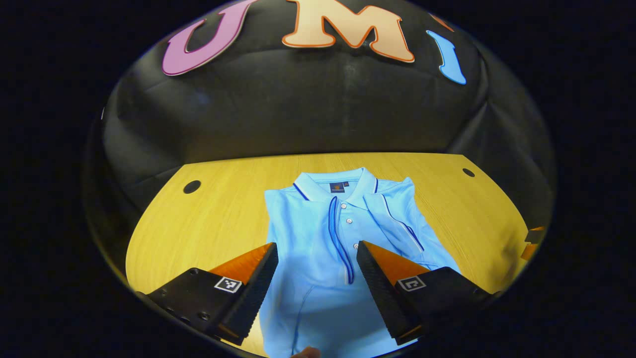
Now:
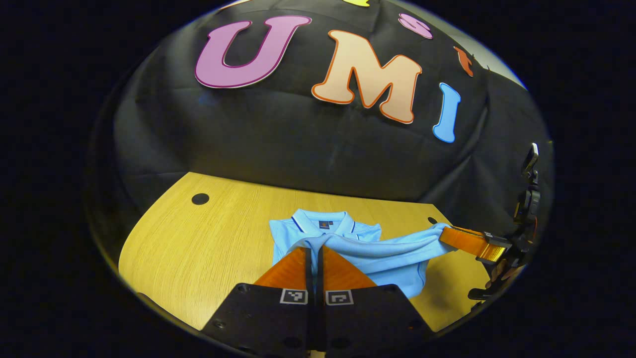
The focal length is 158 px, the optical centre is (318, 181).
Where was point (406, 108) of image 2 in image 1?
[401, 47]
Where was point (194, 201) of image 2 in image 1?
[185, 190]
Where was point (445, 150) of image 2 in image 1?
[461, 92]
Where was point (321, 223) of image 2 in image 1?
[332, 185]
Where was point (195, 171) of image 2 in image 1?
[190, 162]
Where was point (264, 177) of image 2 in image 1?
[258, 147]
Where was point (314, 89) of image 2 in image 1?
[285, 39]
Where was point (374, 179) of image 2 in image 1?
[390, 129]
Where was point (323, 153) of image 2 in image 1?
[318, 104]
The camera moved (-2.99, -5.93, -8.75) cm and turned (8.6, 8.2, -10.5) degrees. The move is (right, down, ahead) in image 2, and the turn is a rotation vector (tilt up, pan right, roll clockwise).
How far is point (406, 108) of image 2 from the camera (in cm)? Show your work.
In image 1: (401, 47)
Lens distortion: too large to triangulate
Estimated depth ~ 37.0 cm
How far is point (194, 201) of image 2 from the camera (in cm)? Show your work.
In image 1: (185, 190)
Lens distortion: too large to triangulate
Estimated depth ~ 33.0 cm
